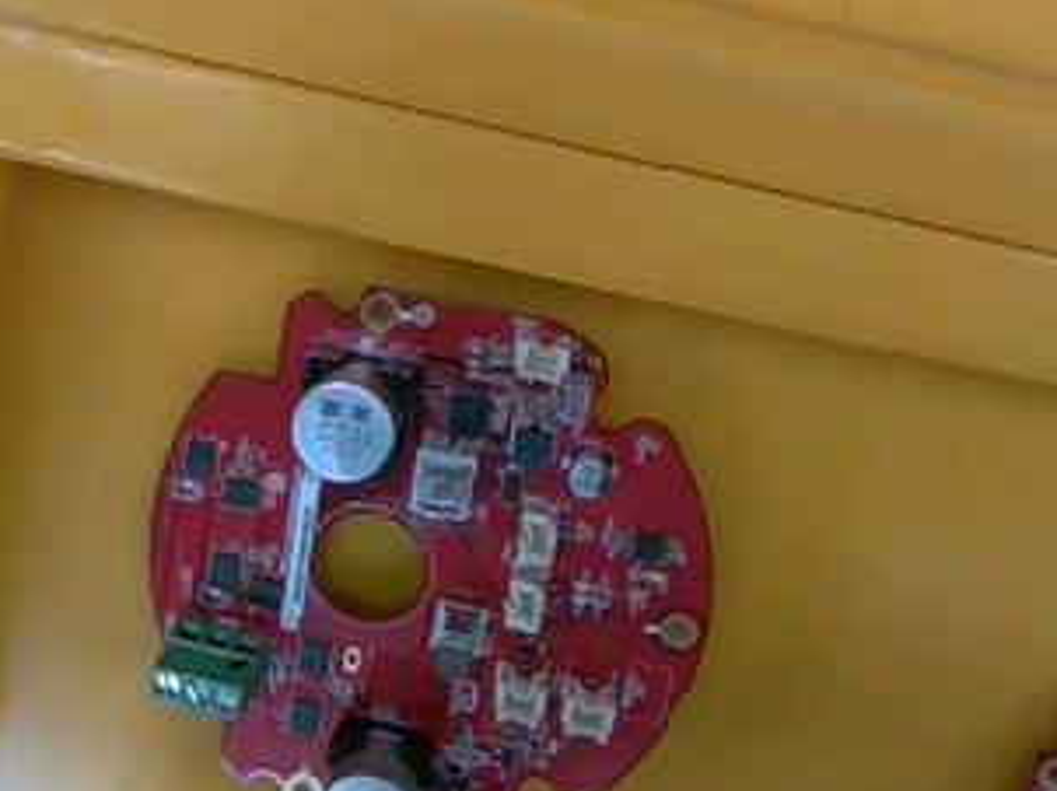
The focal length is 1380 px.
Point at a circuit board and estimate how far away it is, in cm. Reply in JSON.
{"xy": [561, 600], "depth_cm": 21.9}
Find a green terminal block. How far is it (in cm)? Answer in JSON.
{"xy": [204, 670], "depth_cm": 21.8}
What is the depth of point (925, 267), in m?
0.155
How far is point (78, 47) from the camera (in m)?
0.153
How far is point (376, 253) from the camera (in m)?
0.221
